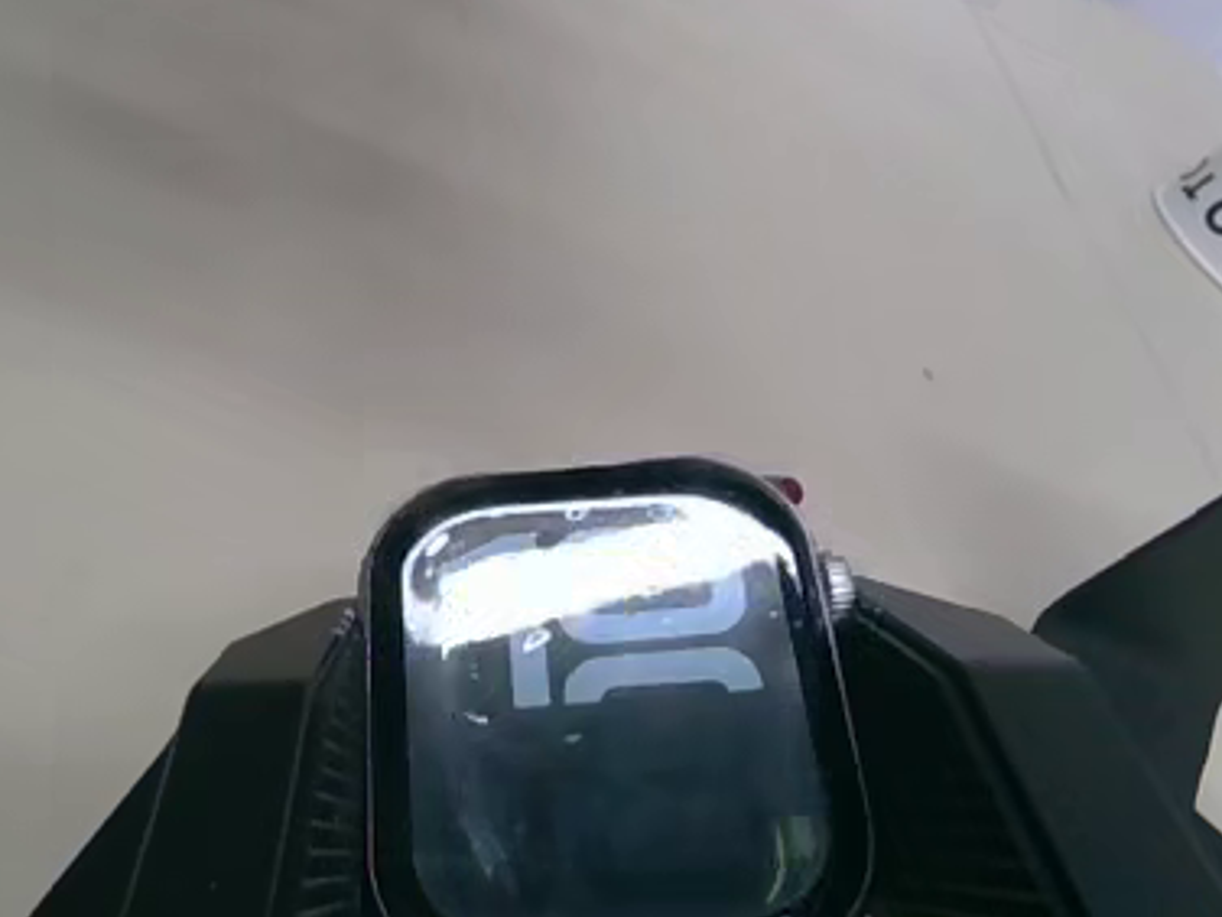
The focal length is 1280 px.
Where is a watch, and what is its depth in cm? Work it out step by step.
Position in the image: (615, 795)
Edge pixels: (368, 753), (845, 715)
Size in pixels = √((845 - 368)² + (753 - 715)²) = 479 px
Actual size ≈ 3.2 cm
Depth = focal length × actual size / size in pixels = 1280 × 3.2 / 479 = 8.6 cm
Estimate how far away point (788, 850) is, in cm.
8.3
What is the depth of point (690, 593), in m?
0.092
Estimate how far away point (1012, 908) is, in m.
0.064
